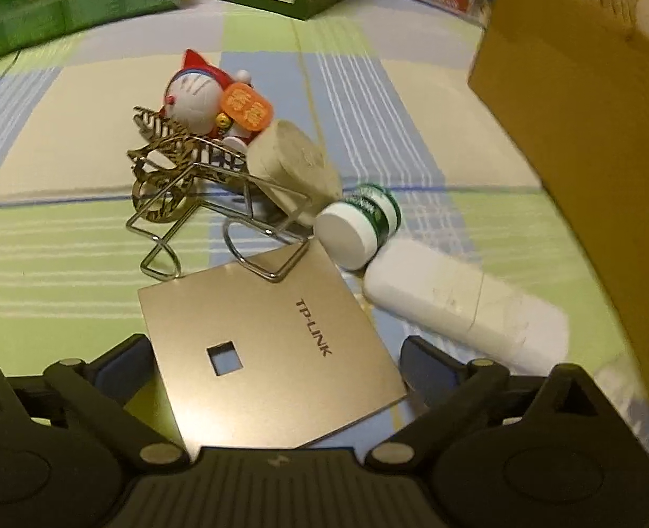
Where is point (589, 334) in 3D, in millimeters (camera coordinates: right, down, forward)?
(158, 43, 194)

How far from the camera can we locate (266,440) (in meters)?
0.131

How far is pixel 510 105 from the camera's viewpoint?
11.20 inches

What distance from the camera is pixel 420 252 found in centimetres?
18.6

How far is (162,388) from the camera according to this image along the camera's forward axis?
142 mm

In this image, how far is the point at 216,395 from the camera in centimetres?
13.8

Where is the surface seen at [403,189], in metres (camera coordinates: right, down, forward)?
(0.048, -0.044, 0.233)

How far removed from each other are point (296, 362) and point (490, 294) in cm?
9.7

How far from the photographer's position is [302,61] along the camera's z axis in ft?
1.008

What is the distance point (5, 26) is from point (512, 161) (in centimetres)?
47.7

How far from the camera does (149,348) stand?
0.134 m

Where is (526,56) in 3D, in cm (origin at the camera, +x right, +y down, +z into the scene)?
(16.3, -15.6, 24.9)

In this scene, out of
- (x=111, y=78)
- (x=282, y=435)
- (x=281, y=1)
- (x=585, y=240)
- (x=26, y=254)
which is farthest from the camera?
(x=281, y=1)

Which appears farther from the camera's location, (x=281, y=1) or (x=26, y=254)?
(x=281, y=1)

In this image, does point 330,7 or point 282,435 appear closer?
point 282,435

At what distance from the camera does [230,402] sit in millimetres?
137

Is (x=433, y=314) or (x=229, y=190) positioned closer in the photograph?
(x=433, y=314)

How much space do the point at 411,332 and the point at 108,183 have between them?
18.0 cm

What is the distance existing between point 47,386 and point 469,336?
0.534 feet

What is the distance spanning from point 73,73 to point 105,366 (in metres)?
0.288

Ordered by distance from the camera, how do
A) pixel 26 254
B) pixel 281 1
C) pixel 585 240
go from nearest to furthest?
pixel 26 254 < pixel 585 240 < pixel 281 1

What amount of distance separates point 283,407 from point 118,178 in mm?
157

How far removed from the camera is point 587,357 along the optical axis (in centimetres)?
18.4
